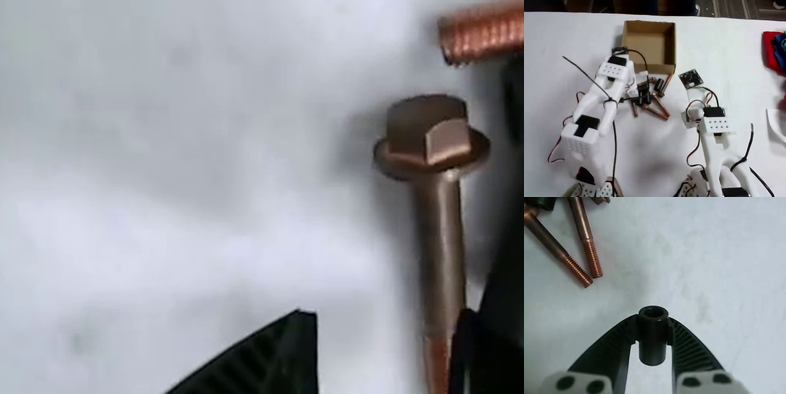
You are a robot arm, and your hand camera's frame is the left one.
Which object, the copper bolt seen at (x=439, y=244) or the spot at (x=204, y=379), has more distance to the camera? the copper bolt seen at (x=439, y=244)
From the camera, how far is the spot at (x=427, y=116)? 12.4 centimeters
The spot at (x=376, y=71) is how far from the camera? 13.3 centimeters
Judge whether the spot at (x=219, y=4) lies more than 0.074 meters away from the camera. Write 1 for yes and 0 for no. 1
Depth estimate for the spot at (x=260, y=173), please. 14.4 centimeters
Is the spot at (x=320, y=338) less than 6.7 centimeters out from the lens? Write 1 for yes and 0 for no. 0
